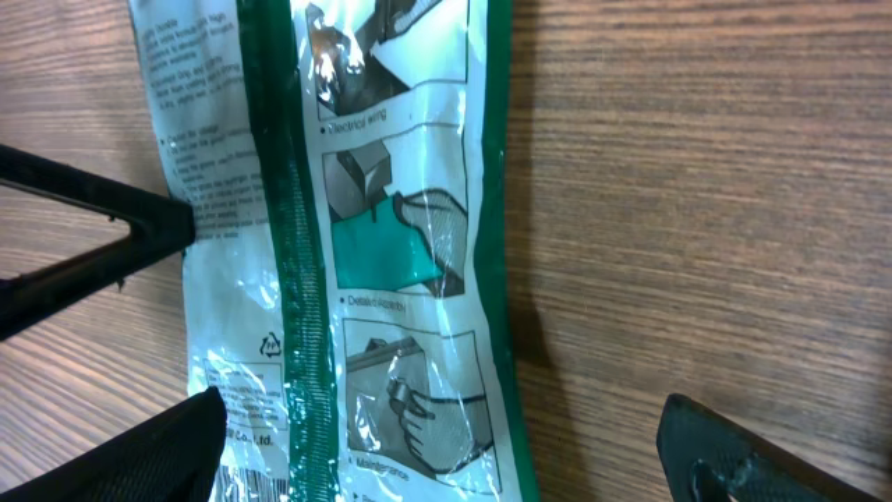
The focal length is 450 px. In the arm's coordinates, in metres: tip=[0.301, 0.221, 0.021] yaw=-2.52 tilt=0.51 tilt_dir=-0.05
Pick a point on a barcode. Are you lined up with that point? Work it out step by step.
Barcode: at (237, 478)
Where the gripper would land: (463, 392)
Error right in the picture ≈ -0.086 m
Error up in the picture ≈ -0.051 m
Picture right, in the arm's axes = (cos(yaw), sin(yaw)) = (cos(-2.52), sin(-2.52)) = (-0.813, -0.582)
Picture up, in the arm's axes = (-sin(yaw), cos(yaw)) = (0.582, -0.813)
Move = error right * picture right + error up * picture up = -0.086 * (-0.813, -0.582) + (-0.051) * (0.582, -0.813) = (0.040, 0.092) m
New position = tip + move = (0.301, 0.221) + (0.040, 0.092) = (0.341, 0.313) m
Length of the move = sqrt(0.040^2 + 0.092^2) = 0.100 m
Lined up (within 0.02 m)? 0.100 >= 0.02, so no
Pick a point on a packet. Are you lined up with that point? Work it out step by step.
Packet: at (329, 99)
Where the gripper would land: (463, 392)
Error right in the picture ≈ -0.040 m
Error up in the picture ≈ 0.071 m
Picture right, in the arm's axes = (cos(yaw), sin(yaw)) = (cos(-2.52), sin(-2.52)) = (-0.813, -0.582)
Picture up, in the arm's axes = (-sin(yaw), cos(yaw)) = (0.582, -0.813)
Move = error right * picture right + error up * picture up = -0.040 * (-0.813, -0.582) + 0.071 * (0.582, -0.813) = (0.074, -0.034) m
New position = tip + move = (0.301, 0.221) + (0.074, -0.034) = (0.375, 0.187) m
Length of the move = sqrt(0.074^2 + (-0.034)^2) = 0.081 m
Lined up (within 0.02 m)? 0.081 >= 0.02, so no
